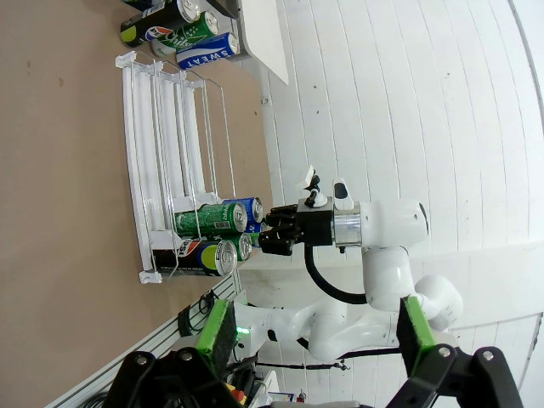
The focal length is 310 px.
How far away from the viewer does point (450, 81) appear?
1.581 meters

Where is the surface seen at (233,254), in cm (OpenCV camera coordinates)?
(-5.8, 7.1, 46.3)

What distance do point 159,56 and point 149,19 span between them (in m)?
0.128

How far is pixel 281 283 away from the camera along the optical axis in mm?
2136

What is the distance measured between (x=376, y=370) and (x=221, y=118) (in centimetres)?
188.1

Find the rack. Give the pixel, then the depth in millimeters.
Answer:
(140, 127), 476 millimeters

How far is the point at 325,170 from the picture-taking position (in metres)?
1.917

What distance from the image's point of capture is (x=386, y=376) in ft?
5.877

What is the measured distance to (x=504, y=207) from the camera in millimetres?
1551

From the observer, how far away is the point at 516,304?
1.538 m

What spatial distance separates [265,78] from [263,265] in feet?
4.281

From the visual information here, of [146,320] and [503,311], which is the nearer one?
[146,320]

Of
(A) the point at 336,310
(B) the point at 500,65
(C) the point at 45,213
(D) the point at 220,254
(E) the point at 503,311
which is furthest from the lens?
(E) the point at 503,311

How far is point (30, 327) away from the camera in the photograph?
0.262m

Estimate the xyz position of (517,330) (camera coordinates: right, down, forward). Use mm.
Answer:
(1730, 860, 1544)

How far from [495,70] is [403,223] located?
179.8 cm

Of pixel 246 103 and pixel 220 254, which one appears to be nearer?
pixel 220 254

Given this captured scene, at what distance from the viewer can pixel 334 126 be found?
6.084ft
